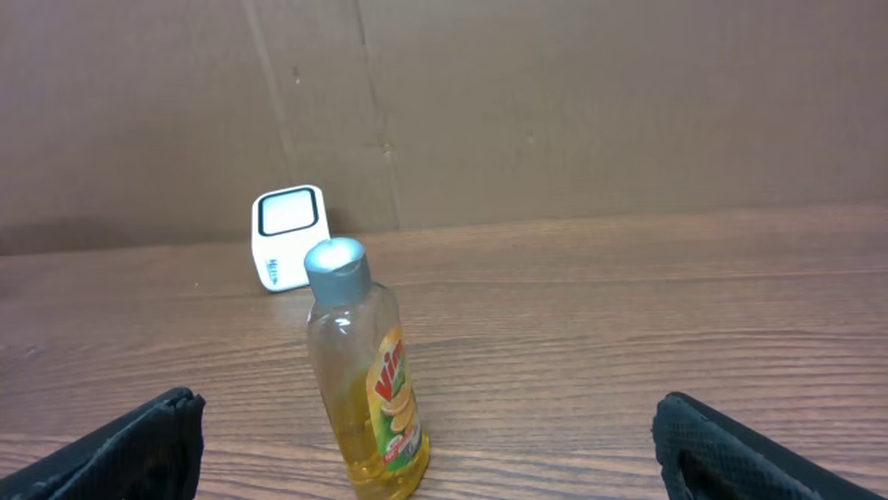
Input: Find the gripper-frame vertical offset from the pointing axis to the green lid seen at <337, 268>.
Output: down by 2.7 centimetres
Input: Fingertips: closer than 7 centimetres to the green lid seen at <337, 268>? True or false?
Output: false
